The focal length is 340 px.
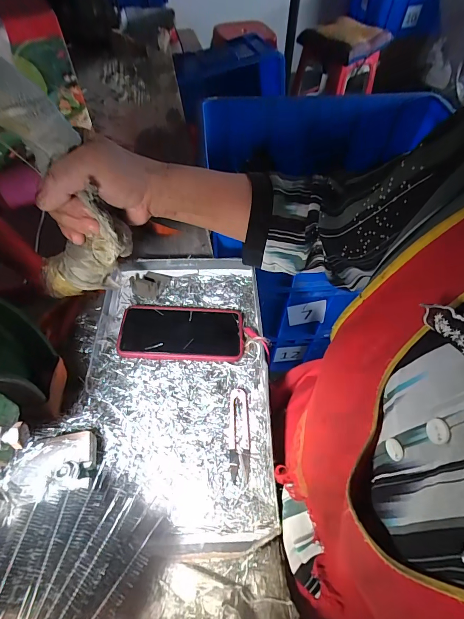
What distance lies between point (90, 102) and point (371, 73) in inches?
62.69

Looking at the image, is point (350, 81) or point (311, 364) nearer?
point (311, 364)

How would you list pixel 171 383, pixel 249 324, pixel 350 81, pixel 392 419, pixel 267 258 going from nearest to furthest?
1. pixel 392 419
2. pixel 267 258
3. pixel 171 383
4. pixel 249 324
5. pixel 350 81

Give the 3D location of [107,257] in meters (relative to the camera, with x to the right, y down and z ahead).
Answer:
(-0.106, -0.044, 0.286)

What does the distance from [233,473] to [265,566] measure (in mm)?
87

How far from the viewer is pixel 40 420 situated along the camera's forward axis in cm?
32.9

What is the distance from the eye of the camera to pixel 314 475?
285mm

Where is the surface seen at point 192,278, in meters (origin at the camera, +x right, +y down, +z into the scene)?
(-0.061, -0.048, 0.521)

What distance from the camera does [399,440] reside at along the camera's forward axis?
7.88 inches

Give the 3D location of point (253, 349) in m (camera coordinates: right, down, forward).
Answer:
(0.029, 0.053, 0.456)

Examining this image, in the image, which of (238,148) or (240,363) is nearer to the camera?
(240,363)

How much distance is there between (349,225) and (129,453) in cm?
32.2

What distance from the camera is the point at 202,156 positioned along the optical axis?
2.801 feet

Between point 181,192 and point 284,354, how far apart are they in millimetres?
878

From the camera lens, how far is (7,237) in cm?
30.1

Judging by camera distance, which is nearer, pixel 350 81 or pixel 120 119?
pixel 120 119

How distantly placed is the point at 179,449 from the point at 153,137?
71.2cm

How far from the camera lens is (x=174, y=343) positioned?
1.436 feet

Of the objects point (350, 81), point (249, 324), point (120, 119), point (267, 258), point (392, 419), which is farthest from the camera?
point (350, 81)

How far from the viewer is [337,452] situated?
264mm

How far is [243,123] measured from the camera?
833 millimetres

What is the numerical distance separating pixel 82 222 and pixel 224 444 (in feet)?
0.895

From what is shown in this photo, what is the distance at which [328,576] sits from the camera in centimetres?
27.3
